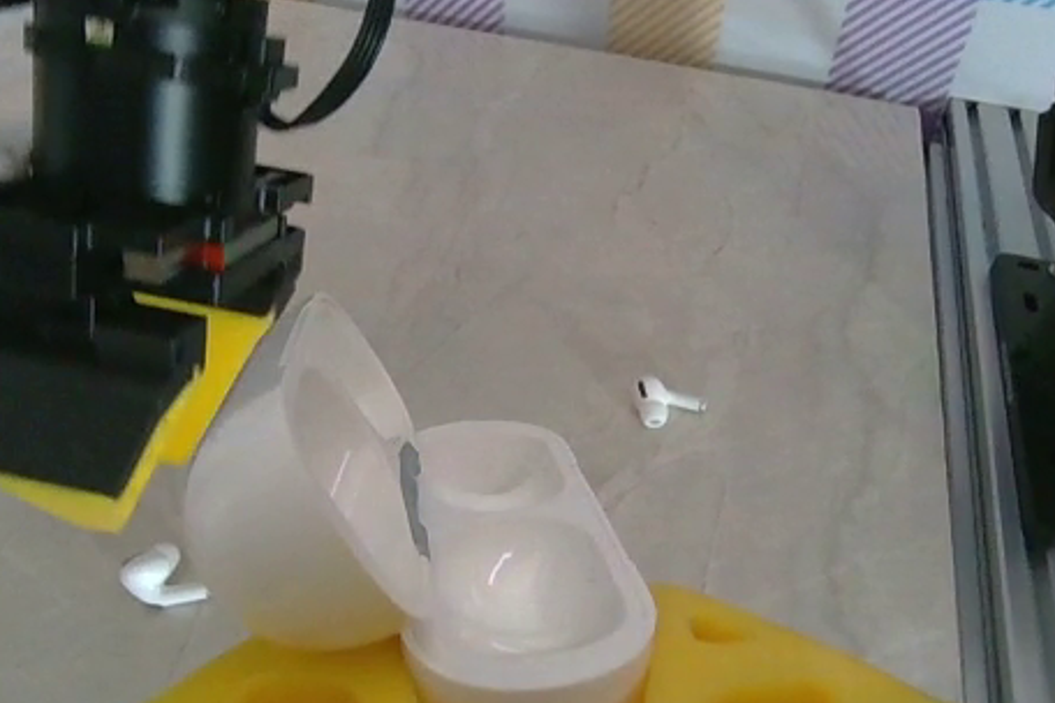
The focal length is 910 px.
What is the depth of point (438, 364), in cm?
42.6
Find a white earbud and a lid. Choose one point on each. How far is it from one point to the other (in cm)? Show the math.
White earbud: at (146, 574), depth ≈ 31.9 cm
Lid: at (304, 535), depth ≈ 6.3 cm
Difference in the image plane ≈ 14.3 cm
Depth difference = 31.9 - 6.3 = 25.6 cm
Total distance = √(difference in the image plane² + depth difference²) = √(14.3² + 25.6²) = 29.3 cm
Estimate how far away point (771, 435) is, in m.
0.401
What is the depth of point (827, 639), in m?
0.325
